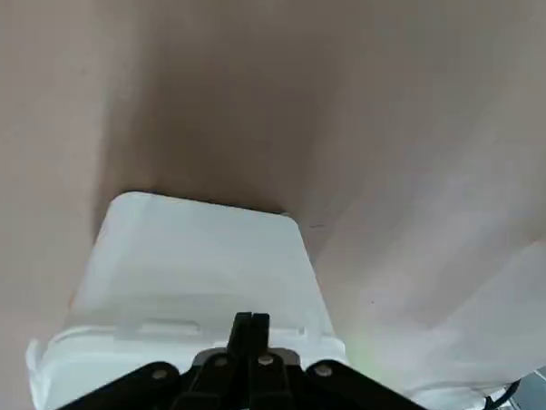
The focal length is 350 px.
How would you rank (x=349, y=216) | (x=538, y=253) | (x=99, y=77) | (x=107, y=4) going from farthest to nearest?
(x=538, y=253), (x=349, y=216), (x=99, y=77), (x=107, y=4)

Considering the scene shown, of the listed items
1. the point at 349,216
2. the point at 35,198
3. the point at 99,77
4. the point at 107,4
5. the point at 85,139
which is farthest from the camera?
the point at 349,216

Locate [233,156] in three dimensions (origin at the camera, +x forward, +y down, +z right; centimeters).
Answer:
(22.1, -3.0, -2.5)

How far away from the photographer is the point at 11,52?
0.16m

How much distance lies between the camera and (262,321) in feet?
0.46

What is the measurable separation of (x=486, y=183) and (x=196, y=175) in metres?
0.22

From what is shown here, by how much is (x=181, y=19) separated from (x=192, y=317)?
14.1 cm

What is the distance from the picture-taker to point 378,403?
8.6 centimetres

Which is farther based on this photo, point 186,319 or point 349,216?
point 349,216

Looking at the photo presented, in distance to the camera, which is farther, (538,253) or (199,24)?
(538,253)

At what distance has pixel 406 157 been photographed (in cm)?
24.1

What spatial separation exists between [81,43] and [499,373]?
2.477 ft

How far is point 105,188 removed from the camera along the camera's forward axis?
225 millimetres

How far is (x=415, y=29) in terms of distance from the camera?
182mm

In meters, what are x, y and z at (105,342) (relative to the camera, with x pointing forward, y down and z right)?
(0.146, 0.057, -0.070)

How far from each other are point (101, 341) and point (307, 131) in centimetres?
15.5

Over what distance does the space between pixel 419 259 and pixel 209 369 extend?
0.28m

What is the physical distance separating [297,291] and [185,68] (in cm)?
13.6

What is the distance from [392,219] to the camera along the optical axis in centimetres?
28.5

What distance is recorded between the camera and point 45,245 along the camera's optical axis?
0.25 meters

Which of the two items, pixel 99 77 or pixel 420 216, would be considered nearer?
pixel 99 77

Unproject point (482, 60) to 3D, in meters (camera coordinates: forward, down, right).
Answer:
(0.199, -0.083, 0.120)

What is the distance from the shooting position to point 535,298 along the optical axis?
16.68 inches
